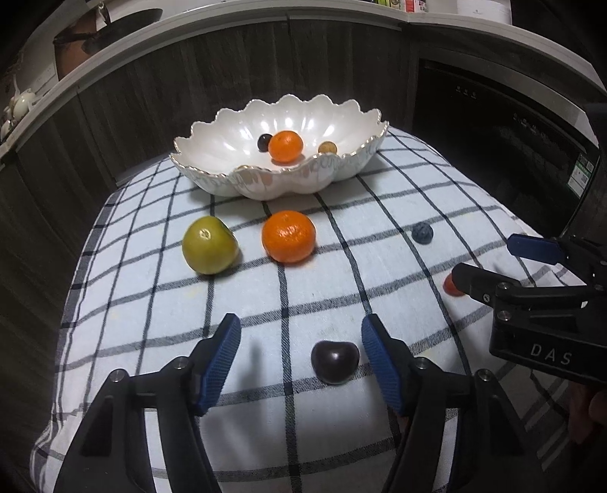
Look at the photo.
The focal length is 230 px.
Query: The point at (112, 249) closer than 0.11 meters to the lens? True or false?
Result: False
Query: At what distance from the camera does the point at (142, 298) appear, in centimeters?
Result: 17.9 centimeters
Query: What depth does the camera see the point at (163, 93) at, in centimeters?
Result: 40.5 centimeters
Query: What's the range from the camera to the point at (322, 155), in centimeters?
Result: 17.6 centimeters
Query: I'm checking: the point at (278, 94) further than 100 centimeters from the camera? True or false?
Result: False
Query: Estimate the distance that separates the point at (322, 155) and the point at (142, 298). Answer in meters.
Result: 0.206 meters
